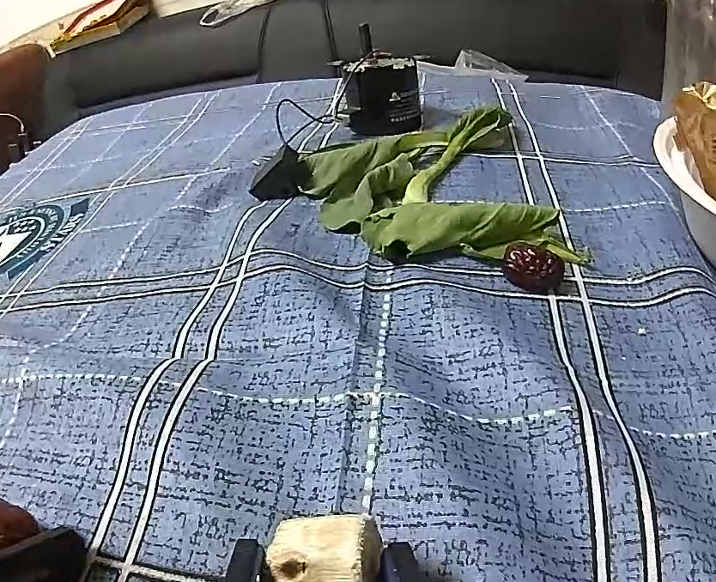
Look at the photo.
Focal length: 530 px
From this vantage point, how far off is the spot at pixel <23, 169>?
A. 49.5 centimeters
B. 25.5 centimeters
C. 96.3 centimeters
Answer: A
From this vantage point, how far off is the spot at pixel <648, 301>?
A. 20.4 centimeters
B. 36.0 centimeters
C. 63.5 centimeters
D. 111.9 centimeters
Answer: A
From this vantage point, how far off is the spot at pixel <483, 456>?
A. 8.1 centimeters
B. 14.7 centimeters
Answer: B
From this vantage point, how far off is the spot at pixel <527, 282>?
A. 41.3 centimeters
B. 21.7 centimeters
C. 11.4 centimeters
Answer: B
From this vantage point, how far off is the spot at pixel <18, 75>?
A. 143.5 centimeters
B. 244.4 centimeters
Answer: A
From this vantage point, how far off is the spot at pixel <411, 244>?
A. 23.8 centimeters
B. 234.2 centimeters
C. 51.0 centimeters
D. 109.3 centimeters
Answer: A
